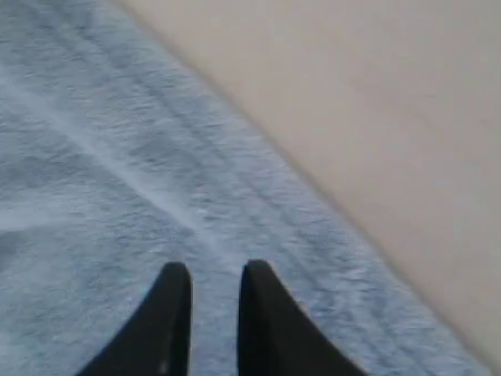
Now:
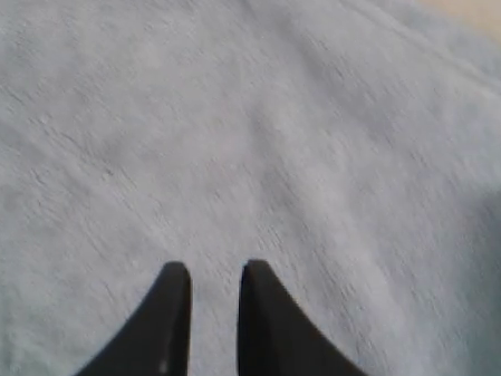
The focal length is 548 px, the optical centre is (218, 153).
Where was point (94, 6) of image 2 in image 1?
hidden
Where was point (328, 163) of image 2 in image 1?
out of view
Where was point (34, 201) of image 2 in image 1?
out of view
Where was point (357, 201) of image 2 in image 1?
out of view
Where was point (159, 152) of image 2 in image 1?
out of view
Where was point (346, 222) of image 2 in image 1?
out of view
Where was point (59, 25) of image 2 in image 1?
out of view
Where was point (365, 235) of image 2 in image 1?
out of view
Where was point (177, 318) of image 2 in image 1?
on the gripper
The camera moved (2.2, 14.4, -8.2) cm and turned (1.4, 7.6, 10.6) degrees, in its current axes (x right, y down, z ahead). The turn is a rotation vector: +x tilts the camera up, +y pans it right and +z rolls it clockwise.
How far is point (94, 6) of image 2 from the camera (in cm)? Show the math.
Match in image 1: hidden, so can't triangulate
Estimated depth ≈ 25.2 cm
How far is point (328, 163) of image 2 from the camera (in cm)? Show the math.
Match in image 1: out of view, so can't triangulate
Estimated depth ≈ 22.0 cm
